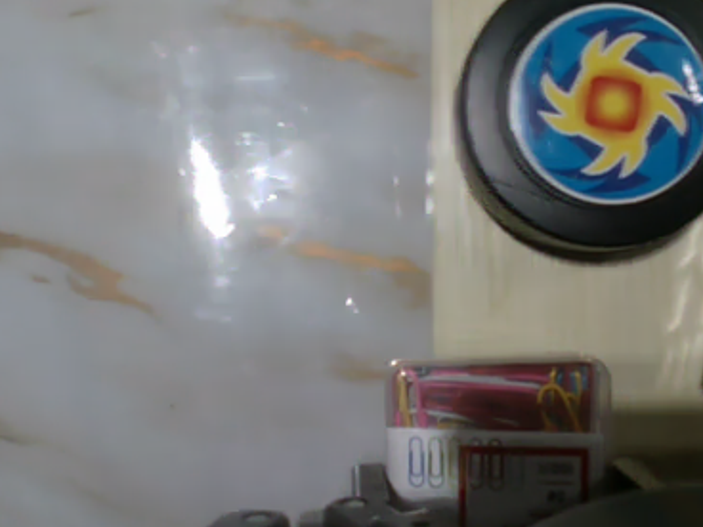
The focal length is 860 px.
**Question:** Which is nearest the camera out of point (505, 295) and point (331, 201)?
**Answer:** point (505, 295)

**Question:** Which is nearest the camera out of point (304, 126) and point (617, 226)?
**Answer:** point (617, 226)

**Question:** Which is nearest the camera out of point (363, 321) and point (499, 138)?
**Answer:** point (499, 138)

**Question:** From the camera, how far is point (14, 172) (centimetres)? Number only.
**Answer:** 38

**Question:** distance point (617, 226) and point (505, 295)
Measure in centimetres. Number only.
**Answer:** 4

